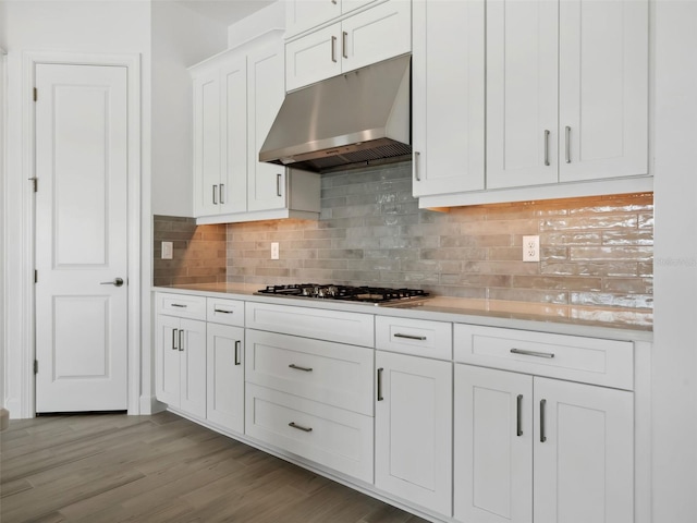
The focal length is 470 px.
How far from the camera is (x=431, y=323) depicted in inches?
75.5

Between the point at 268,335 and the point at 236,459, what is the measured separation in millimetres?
734

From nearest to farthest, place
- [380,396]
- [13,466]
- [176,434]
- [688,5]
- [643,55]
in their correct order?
1. [688,5]
2. [643,55]
3. [380,396]
4. [13,466]
5. [176,434]

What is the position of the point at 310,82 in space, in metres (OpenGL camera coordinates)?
(-0.22, 1.05, -2.73)

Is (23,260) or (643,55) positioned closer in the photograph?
(643,55)

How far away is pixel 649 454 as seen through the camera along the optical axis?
145 centimetres

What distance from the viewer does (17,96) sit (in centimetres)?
331

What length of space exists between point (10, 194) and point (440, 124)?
9.95 feet

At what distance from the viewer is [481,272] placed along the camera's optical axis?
2436 mm

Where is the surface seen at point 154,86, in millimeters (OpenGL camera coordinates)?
(-1435, 1290, -3443)

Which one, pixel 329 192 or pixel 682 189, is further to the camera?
pixel 329 192

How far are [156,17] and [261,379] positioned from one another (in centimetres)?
276

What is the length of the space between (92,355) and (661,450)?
3.44 metres

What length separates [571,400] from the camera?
5.20 ft

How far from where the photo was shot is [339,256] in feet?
10.2

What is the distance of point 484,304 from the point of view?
2.19 meters

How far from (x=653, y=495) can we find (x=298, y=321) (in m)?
1.60

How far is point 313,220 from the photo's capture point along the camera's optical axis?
10.7 ft

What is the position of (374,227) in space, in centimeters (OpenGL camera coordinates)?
(16, 21, -291)

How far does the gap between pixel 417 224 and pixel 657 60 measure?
142 cm

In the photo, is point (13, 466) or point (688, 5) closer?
point (688, 5)

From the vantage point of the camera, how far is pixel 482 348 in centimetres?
178

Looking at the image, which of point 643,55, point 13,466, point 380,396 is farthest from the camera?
point 13,466
